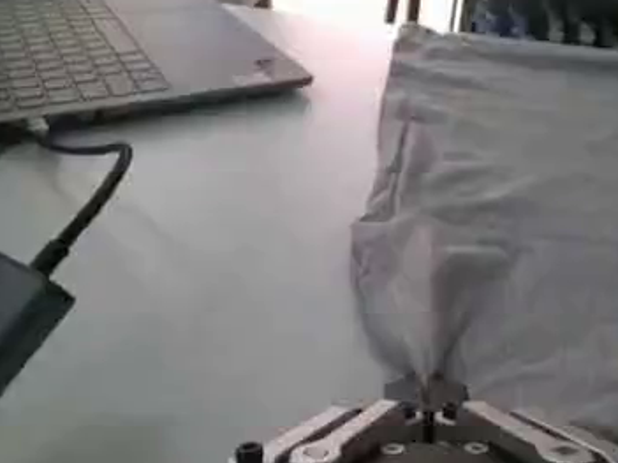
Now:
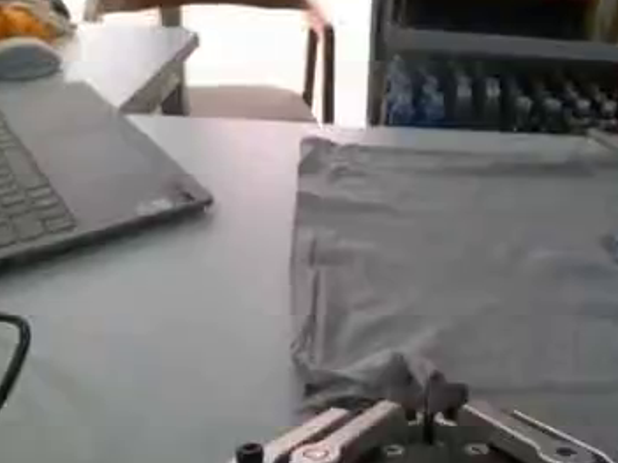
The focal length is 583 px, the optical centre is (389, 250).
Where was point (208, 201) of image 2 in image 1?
[306, 79]
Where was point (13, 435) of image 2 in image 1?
[100, 272]
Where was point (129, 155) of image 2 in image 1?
[222, 34]
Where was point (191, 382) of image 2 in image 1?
[288, 244]
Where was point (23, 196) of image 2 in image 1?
[115, 59]
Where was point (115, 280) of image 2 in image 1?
[207, 144]
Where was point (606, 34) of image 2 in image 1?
out of view
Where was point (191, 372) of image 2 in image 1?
[288, 235]
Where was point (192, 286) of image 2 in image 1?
[288, 157]
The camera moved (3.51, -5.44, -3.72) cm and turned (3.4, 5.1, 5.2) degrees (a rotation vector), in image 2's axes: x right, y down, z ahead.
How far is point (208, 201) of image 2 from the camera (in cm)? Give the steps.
Same point in image 1: (306, 79)
Lens distortion: small
With the camera's turn undone = (306, 79) rotated by (-3.4, -5.1, -5.2) degrees = (240, 124)
Parallax in y = 124 - 201 = -77 px
Pixels from centre = 124 - 250 = -126 px
Depth = (focal length * move down - pixels from centre * move ahead) / parallax = (583 * (-5.44) - (-126) * (-3.72)) / (-77) = (-3171.52 - 468.72) / (-77) = -3640.24 / (-77) = 47.3 cm
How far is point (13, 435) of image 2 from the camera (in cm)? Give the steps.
Same point in image 1: (100, 272)
Lens distortion: small
With the camera's turn undone = (100, 272) rotated by (-3.4, -5.1, -5.2) degrees = (35, 339)
Parallax in y = 339 - 435 = -96 px
Pixels from centre = 339 - 250 = 89 px
Depth = (focal length * move down - pixels from centre * move ahead) / parallax = (583 * (-5.44) - 89 * (-3.72)) / (-96) = (-3171.52 - (-331.08)) / (-96) = -2840.44 / (-96) = 29.6 cm
